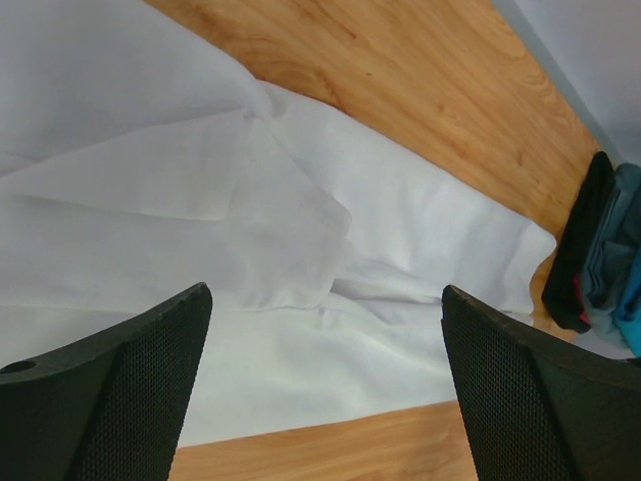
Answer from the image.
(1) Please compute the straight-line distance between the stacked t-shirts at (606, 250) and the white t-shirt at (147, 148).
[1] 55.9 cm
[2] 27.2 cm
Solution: [1]
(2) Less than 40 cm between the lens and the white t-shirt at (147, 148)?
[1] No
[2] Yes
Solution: [2]
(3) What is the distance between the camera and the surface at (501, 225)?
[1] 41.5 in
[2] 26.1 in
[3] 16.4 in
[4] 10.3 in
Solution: [3]
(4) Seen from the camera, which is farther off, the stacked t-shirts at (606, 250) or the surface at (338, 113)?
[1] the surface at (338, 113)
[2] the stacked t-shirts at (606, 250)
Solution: [2]
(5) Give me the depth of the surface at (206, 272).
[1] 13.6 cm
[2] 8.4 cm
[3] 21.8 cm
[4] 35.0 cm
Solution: [3]
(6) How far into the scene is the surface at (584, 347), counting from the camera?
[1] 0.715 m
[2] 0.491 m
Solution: [1]
